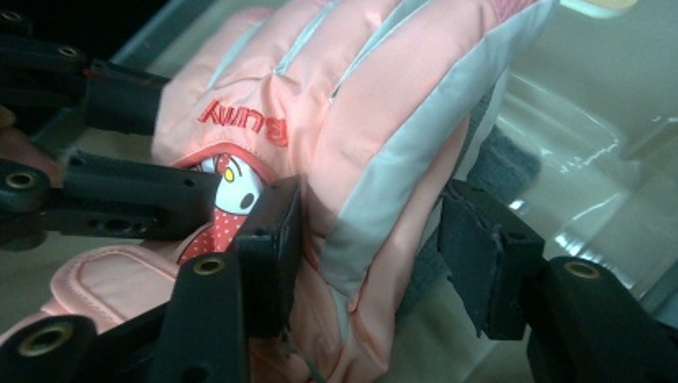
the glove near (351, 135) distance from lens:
3 in
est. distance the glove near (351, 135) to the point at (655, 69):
5 in
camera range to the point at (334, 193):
3 in
